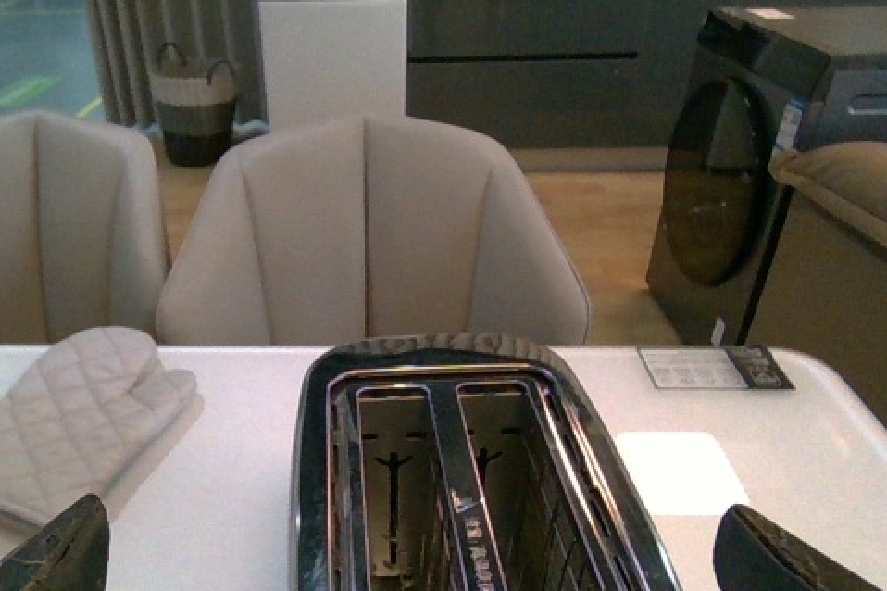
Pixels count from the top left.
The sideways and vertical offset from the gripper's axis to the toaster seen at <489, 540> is 50 millimeters to the right and 149 millimeters down.
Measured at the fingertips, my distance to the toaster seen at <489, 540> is 219 millimeters.
